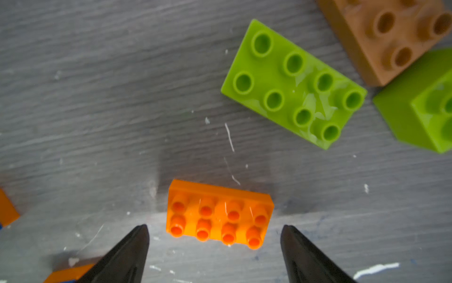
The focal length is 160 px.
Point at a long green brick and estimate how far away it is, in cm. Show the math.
Location: (278, 80)
Endpoints: (236, 54), (345, 124)
Apparent span = √((345 - 236)² + (124 - 54)²) = 130 px
Actual span ≈ 5.9 cm
Distance from the camera = focal length × actual span / apparent span = 160 × 5.9 / 130 = 7.3 cm
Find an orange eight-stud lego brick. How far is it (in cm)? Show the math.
Location: (214, 212)
Endpoints: (167, 207), (268, 223)
Apparent span = √((268 - 167)² + (223 - 207)²) = 102 px
Actual span ≈ 5.8 cm
Distance from the camera = focal length × actual span / apparent span = 160 × 5.8 / 102 = 9.1 cm
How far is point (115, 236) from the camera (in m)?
0.115
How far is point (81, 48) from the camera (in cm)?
7.9
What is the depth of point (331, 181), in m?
0.097
